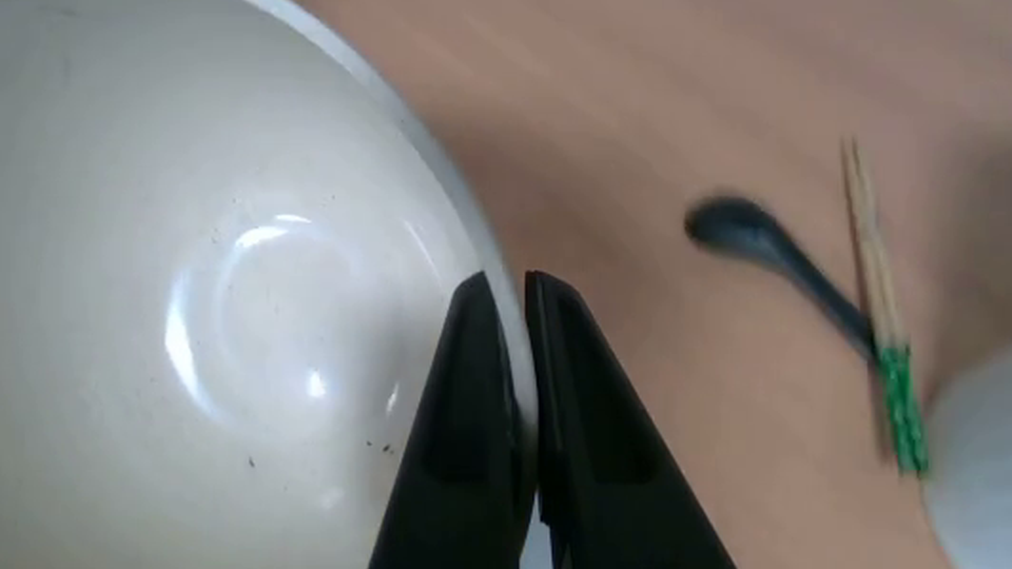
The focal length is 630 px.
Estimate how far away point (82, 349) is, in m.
0.158
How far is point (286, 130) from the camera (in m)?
0.143
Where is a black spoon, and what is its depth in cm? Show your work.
Position in the image: (731, 225)
Edge pixels: (699, 204), (870, 321)
Size in pixels = sqrt((870 - 699)^2 + (321 - 204)^2) = 207 px
True size: about 11.2 cm
Depth = focal length * true size / size in pixels = 630 * 11.2 / 207 = 34.1 cm
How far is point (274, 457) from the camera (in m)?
0.168
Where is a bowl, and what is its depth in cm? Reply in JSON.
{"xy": [177, 236], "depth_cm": 16.0}
